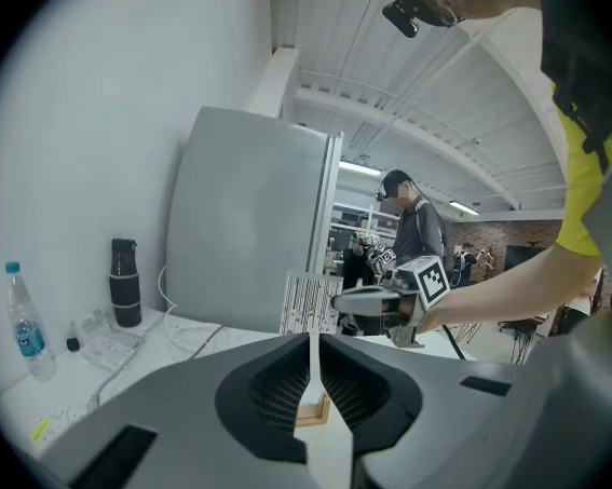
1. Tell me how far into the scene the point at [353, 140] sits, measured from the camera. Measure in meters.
2.54m
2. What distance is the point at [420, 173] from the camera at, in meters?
2.90m
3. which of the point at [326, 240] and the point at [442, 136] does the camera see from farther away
the point at [442, 136]
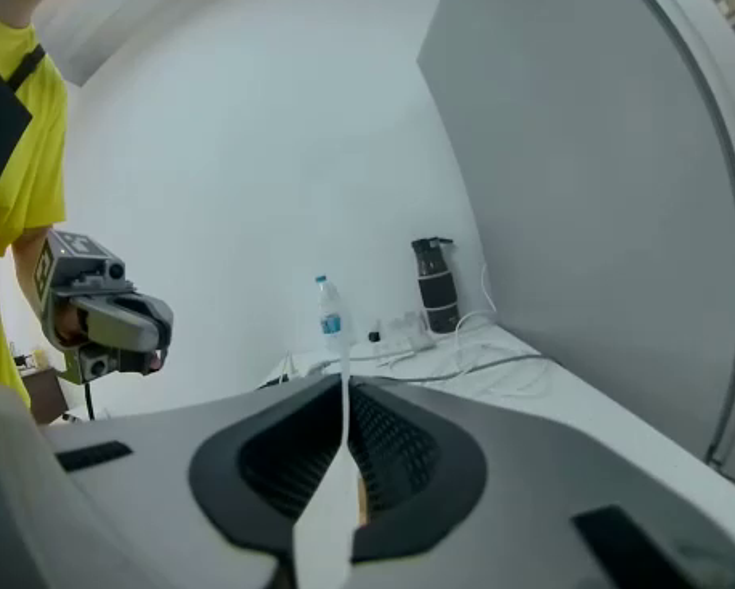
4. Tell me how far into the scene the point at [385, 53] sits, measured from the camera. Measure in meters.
0.57m
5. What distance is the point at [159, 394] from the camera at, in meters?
0.82m
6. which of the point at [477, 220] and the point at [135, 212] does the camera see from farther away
the point at [135, 212]
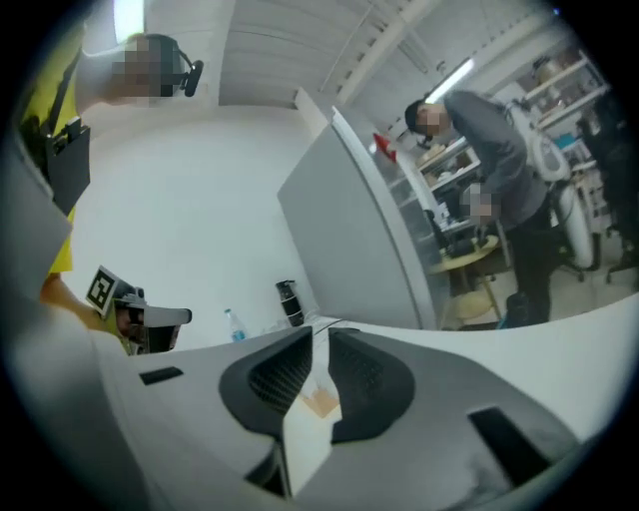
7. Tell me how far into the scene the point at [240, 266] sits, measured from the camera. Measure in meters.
0.74m
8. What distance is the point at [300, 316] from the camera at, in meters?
0.75m
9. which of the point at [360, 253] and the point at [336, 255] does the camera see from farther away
the point at [336, 255]
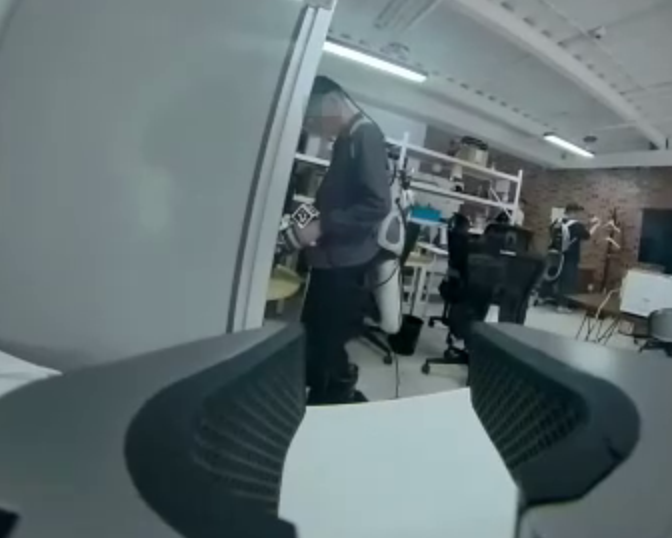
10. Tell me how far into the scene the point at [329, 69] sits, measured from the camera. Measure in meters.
3.06m
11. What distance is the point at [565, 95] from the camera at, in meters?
2.51m
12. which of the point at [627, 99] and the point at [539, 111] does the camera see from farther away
the point at [539, 111]
